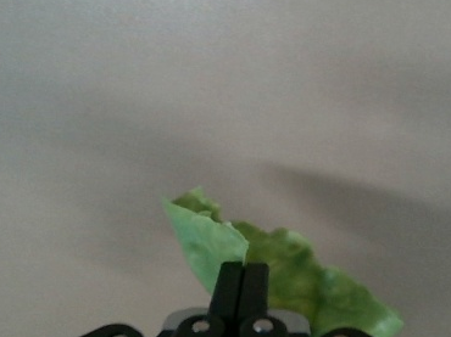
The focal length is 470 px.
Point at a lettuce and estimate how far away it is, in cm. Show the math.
Position in the image: (306, 287)
Opposite edges: (172, 225), (399, 328)
Span in pixels = √((399 - 172)² + (328 - 225)²) = 249 px
Real span ≈ 9.3 cm
Depth = focal length × real span / span in pixels = 470 × 9.3 / 249 = 17.6 cm
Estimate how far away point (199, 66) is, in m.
0.28
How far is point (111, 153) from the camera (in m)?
0.30
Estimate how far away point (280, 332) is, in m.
0.12
